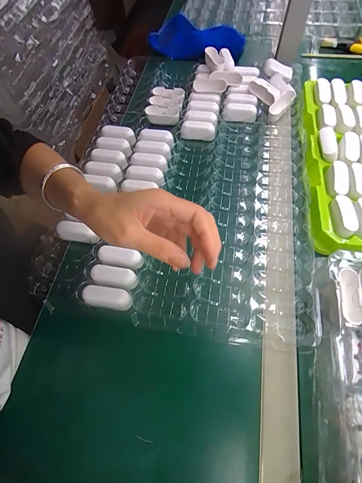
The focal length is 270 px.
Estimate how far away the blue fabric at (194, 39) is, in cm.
65.4
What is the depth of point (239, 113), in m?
0.525
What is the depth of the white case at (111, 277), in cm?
37.3
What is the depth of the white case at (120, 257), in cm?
38.3
